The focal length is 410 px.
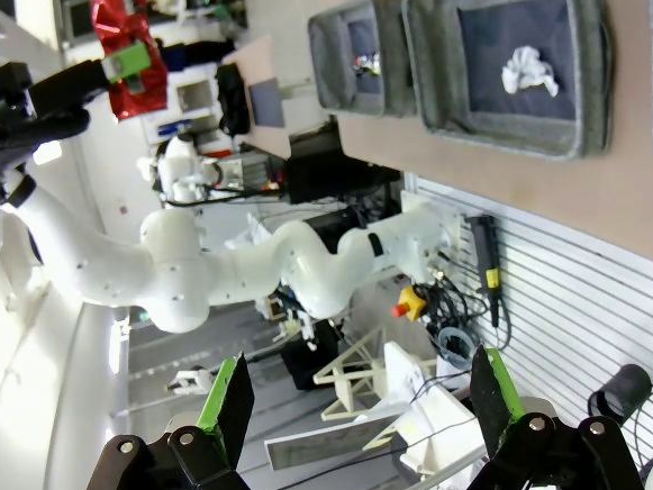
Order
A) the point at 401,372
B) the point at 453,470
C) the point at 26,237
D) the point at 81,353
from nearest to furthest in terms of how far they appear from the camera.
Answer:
1. the point at 453,470
2. the point at 401,372
3. the point at 26,237
4. the point at 81,353

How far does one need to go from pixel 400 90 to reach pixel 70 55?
245.35 inches

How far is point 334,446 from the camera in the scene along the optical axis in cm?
95.6

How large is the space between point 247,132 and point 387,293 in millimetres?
1463

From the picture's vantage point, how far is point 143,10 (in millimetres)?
285

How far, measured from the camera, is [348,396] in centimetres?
252.2

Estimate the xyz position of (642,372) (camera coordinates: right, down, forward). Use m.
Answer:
(0.528, 0.209, 0.518)

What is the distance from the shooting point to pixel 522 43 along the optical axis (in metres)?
0.444

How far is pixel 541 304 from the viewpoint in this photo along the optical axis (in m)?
0.748

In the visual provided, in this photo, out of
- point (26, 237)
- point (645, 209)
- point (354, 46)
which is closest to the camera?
point (645, 209)

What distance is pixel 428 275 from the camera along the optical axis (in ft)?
3.290

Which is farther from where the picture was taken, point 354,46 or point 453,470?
point 354,46

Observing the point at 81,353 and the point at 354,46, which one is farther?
the point at 81,353

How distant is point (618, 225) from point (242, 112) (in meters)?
2.304

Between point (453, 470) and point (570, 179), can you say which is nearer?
point (570, 179)

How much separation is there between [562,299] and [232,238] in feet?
8.137

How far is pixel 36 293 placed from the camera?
252.5cm

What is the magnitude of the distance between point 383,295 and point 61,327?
257.6 cm

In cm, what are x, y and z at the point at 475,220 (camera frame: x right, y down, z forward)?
(31.2, -5.2, 82.4)

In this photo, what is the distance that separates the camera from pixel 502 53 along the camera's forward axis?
482mm

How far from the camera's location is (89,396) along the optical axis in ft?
9.704

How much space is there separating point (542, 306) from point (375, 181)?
62.05 inches

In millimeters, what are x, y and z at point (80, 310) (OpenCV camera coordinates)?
(-2397, 627, 3485)
